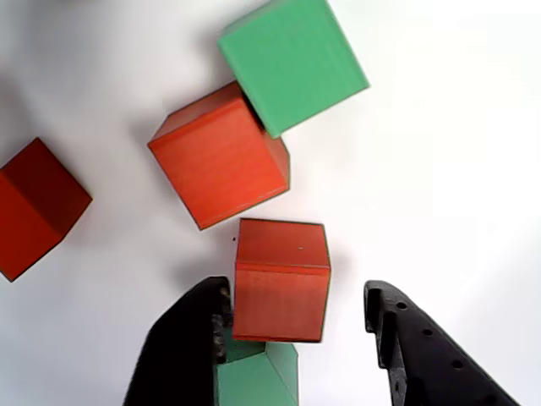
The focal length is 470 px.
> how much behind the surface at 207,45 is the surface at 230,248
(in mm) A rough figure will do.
23
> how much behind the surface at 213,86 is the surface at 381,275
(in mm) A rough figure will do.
22
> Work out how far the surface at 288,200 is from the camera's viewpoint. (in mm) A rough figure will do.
115
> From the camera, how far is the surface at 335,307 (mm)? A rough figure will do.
128
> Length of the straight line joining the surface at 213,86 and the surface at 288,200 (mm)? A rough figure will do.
34
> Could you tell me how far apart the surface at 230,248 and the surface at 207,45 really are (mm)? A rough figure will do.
52
